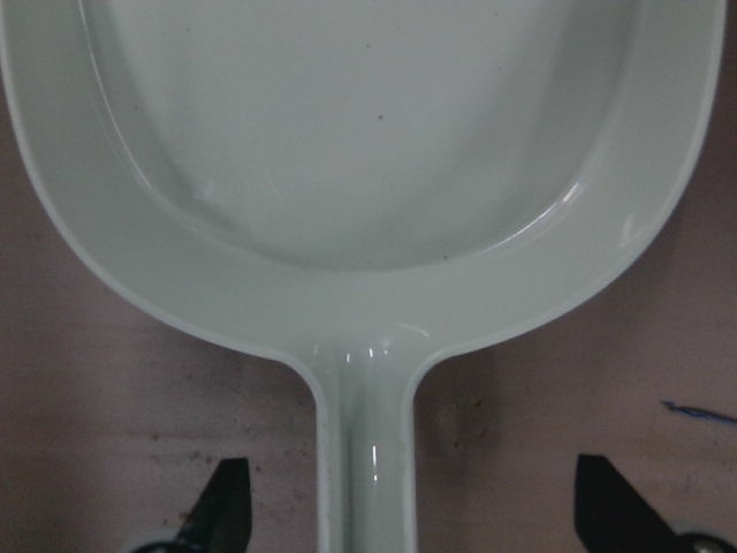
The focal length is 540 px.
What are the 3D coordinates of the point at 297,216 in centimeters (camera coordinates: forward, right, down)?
(21.6, -2.9, -2.4)

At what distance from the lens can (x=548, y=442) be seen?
237 millimetres

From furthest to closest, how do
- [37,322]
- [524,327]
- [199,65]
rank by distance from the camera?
[37,322] → [199,65] → [524,327]

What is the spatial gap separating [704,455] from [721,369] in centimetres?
4.1

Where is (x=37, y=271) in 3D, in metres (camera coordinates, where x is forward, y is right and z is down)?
(0.222, -0.139, -0.002)

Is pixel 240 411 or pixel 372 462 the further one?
pixel 240 411

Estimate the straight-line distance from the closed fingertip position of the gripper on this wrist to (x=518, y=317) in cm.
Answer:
5.7

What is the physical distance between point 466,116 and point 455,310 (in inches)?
2.99

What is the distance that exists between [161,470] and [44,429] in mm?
55

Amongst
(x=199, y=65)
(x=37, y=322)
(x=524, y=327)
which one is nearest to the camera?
(x=524, y=327)

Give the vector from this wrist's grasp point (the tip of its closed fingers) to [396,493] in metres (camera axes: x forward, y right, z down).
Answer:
(0.006, -0.004, 0.010)

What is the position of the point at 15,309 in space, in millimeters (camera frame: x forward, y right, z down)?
(226, -150, 14)

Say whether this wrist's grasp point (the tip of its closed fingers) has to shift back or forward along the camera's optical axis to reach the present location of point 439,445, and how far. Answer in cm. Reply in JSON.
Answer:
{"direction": "forward", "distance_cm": 7.7}

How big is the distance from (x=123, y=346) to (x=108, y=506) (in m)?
0.079

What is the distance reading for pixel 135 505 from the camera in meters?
0.244

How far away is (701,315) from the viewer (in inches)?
8.84

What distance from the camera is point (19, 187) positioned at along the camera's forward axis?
215mm

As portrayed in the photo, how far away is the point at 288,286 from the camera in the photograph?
8.37 inches

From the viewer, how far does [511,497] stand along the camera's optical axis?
243 millimetres

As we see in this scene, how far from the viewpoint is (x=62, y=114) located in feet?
0.624

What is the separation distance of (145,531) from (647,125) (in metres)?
0.268

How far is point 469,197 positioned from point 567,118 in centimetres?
4.7

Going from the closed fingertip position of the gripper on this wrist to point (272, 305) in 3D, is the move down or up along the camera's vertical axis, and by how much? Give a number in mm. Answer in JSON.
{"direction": "up", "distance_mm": 47}

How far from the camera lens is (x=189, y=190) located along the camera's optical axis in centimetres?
21.3

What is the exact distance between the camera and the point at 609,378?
231 millimetres

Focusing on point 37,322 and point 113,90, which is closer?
point 113,90

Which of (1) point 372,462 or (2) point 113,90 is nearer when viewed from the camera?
(1) point 372,462
